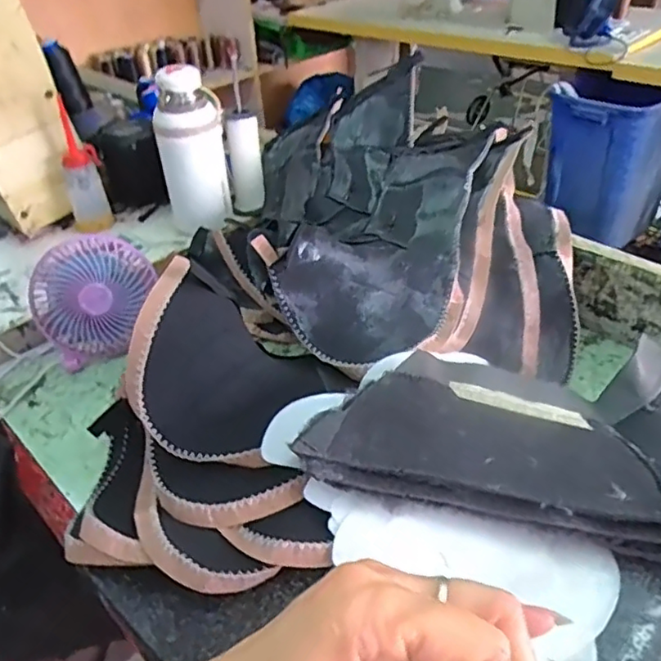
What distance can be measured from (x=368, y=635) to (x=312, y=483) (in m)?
0.274

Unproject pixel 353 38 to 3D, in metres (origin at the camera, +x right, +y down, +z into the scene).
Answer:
(0.084, -1.052, 2.154)

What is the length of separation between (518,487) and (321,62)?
7.329 feet

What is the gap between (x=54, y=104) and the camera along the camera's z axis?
0.794 m

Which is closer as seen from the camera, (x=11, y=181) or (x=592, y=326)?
(x=592, y=326)

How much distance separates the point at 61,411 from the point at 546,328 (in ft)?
1.629

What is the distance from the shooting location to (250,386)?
49.4cm

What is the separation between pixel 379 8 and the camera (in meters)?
2.070

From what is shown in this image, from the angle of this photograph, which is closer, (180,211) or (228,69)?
(180,211)

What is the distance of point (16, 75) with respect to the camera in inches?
29.91

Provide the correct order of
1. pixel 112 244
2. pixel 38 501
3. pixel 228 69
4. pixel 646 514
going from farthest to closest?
pixel 228 69, pixel 112 244, pixel 38 501, pixel 646 514

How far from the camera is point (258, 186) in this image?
2.844 ft

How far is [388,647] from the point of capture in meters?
0.166

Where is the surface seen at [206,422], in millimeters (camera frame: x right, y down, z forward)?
(-97, 72, 470)

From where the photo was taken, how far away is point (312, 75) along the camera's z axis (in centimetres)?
235.5

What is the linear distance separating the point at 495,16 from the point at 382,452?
1.897 m

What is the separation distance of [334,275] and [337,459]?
205 mm

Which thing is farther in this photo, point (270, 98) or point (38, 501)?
point (270, 98)

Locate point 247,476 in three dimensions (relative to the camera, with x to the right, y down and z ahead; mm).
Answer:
(-62, 110, 449)

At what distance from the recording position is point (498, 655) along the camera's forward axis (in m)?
0.164

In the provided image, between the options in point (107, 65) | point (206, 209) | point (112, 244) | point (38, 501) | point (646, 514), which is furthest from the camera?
point (107, 65)

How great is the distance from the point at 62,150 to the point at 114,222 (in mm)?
116

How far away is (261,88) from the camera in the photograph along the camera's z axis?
228.2 cm
